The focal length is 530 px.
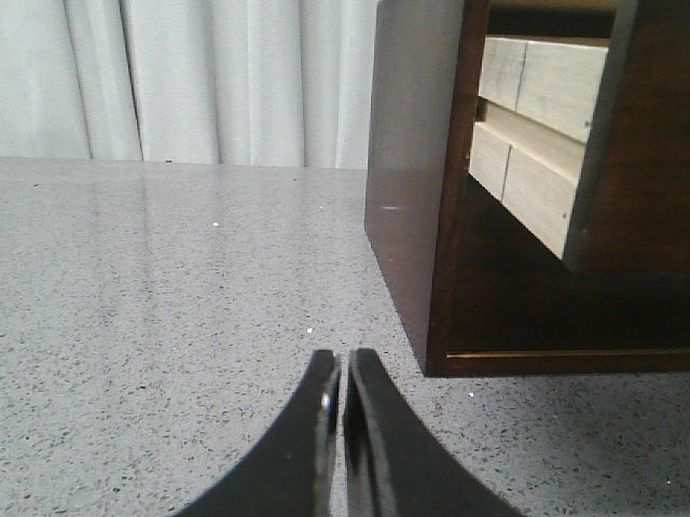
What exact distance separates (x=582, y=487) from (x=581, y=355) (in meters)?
0.087

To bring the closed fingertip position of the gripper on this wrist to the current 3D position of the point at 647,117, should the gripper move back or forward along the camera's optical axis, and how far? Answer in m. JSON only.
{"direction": "forward", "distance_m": 0.018}

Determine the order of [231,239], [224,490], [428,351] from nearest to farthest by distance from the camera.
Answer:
[224,490] → [428,351] → [231,239]

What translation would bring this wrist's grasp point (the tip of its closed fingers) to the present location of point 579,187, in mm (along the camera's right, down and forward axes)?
(65, -47, 30)

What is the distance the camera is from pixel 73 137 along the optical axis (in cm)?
73.8

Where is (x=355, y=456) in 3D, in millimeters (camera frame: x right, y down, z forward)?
(2, 38, 92)

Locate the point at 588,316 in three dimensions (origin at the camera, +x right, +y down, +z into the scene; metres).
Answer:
(0.129, 0.042, 0.286)

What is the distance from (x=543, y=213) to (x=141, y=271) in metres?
0.322

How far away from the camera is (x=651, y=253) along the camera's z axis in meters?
0.148

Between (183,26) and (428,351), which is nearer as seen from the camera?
(428,351)

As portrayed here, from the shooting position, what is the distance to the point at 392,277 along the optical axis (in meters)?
0.376

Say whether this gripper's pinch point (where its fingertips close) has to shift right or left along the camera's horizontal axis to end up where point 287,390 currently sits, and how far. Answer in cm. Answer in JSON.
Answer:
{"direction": "left", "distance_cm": 3.0}

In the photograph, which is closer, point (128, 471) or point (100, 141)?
point (128, 471)

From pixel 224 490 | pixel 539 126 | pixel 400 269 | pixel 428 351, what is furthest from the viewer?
pixel 400 269

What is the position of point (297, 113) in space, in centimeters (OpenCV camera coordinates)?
(-6.7, -17.1, 73.7)

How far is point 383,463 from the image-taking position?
72mm

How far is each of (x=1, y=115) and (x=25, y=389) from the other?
1.961ft

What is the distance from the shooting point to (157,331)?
0.325 m

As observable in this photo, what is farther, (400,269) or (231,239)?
(231,239)

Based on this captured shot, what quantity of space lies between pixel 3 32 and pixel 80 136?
15.1 cm

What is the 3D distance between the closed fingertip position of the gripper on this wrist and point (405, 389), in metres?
0.172

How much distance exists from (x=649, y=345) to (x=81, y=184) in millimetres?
589

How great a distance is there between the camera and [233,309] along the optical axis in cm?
35.3

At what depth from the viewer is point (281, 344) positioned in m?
0.316

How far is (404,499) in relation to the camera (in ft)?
0.208

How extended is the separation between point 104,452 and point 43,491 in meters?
0.026

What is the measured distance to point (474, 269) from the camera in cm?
27.2
